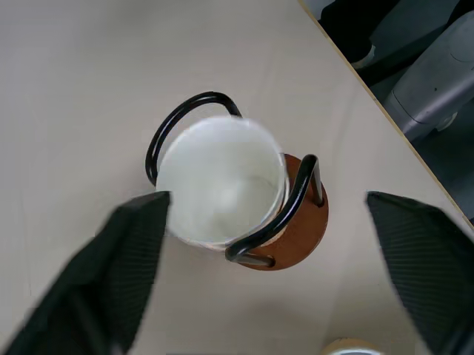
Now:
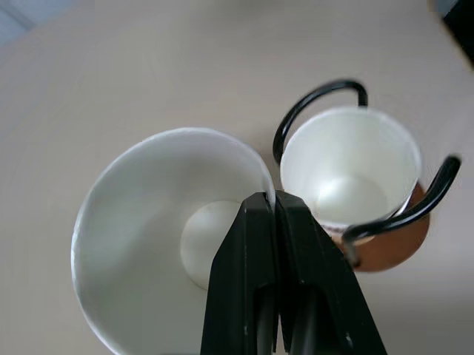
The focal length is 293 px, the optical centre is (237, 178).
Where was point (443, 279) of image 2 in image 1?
[347, 260]
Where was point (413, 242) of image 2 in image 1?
[317, 230]
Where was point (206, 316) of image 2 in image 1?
on the gripper
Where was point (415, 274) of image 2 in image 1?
[324, 261]
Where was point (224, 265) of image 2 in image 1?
on the gripper
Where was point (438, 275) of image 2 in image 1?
[343, 256]
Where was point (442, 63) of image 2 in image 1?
[317, 54]
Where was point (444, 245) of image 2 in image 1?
[344, 227]
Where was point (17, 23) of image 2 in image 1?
out of view
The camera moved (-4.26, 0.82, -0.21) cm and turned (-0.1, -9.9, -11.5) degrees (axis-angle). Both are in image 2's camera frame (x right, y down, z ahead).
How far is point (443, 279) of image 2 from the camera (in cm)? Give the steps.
Match in image 1: (347, 260)
Lens distortion: small
Without the rotation = (347, 260) rotated by (0.1, 9.9, 11.5) degrees = (388, 293)
Parallax in x = 388 - 443 = -55 px
Pixels from centre = 388 - 237 = 151 px
Depth = (focal length × move right - pixels from centre × move ahead) / parallax = (293 × (-4.26) - 151 × (-0.21)) / (-55) = (-1248.18 - (-31.71)) / (-55) = -1216.47 / (-55) = 22.1 cm
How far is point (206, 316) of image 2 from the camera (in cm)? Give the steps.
Match in image 1: it moves with the camera, so can't triangulate
Estimated depth ≈ 5.9 cm
